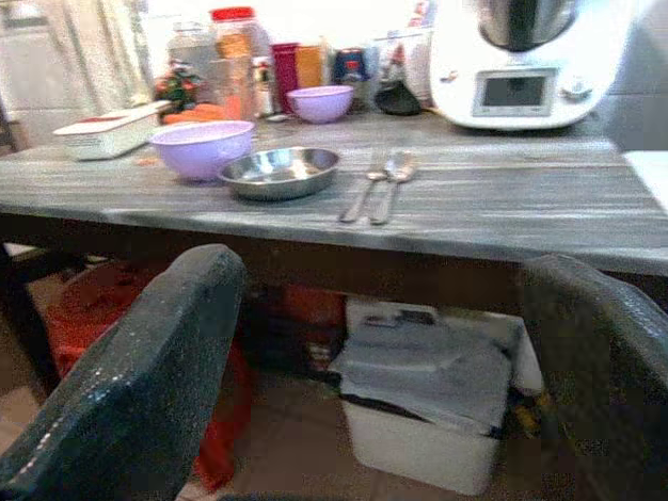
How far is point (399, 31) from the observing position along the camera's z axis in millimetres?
919

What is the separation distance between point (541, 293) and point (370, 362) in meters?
0.823

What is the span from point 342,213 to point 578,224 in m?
0.228

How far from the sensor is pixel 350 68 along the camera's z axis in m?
0.955

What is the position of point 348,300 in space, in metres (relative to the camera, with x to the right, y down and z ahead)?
(0.035, 0.121, 1.067)

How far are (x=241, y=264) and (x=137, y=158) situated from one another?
2.583ft

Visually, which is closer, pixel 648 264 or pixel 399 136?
pixel 648 264

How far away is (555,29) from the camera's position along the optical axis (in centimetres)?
67.8

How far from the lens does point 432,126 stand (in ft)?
2.624

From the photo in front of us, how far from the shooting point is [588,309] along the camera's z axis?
2.95 inches

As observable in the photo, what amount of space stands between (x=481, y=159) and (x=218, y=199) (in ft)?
1.175

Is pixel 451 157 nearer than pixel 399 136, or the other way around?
pixel 451 157

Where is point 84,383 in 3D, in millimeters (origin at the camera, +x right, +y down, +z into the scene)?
(-32, 17, 55)

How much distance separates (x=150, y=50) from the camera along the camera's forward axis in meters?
1.232

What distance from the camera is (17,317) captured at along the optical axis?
0.889 m

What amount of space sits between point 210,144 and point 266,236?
176 mm

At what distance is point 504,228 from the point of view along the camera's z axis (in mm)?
399

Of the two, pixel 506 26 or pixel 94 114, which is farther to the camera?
pixel 94 114

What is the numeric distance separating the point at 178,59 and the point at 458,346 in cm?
98.4

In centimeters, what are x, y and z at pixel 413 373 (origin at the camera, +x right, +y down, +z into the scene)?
(15.7, 24.4, 85.7)

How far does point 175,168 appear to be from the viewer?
58.6 cm

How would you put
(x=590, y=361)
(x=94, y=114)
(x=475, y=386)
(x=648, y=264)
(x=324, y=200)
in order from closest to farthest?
(x=590, y=361) → (x=648, y=264) → (x=324, y=200) → (x=475, y=386) → (x=94, y=114)

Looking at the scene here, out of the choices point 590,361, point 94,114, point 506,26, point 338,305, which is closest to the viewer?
point 590,361
